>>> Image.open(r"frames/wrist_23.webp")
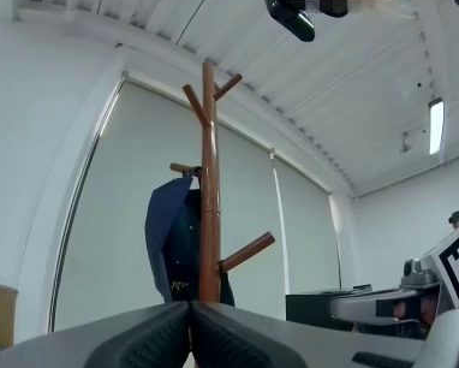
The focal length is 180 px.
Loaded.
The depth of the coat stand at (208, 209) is 29.7 cm.
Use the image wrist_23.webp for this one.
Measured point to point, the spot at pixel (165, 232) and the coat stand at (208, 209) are 8.4 cm apart.
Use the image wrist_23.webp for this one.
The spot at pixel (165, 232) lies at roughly 24.1 cm from the camera.
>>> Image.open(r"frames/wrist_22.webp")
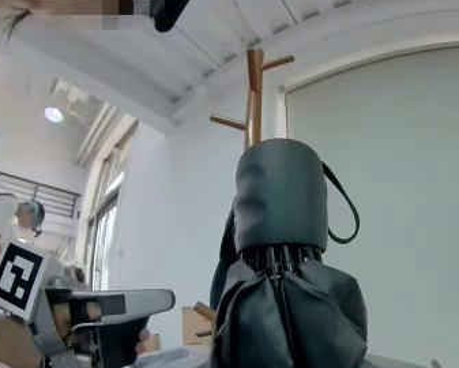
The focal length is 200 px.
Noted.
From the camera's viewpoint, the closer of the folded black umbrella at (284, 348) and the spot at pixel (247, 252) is the folded black umbrella at (284, 348).
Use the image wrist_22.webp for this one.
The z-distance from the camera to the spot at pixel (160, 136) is 264.6 cm.
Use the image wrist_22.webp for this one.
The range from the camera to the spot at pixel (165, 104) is 231.4 cm.
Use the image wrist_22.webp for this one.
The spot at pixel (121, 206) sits 281.7 cm from the camera.
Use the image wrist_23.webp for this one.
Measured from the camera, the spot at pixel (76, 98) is 82.1 cm away.
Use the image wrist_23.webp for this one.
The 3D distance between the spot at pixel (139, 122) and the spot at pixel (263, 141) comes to 147.1 cm.
